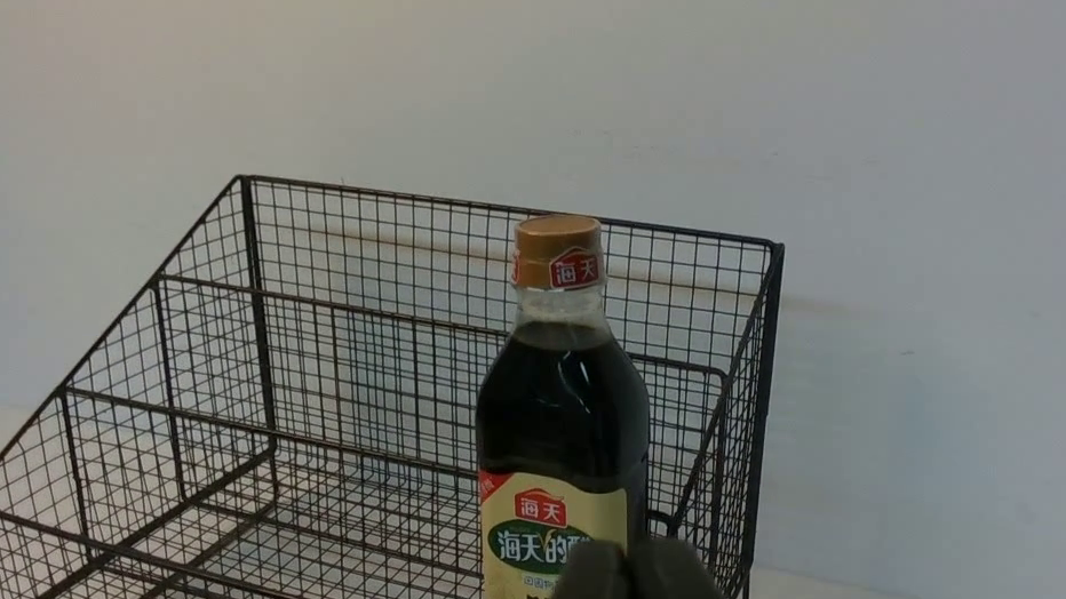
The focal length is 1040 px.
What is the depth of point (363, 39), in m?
0.660
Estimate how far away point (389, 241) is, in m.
0.708
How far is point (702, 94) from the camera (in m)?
0.595
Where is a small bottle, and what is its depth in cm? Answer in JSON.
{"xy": [563, 393], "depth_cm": 39.1}
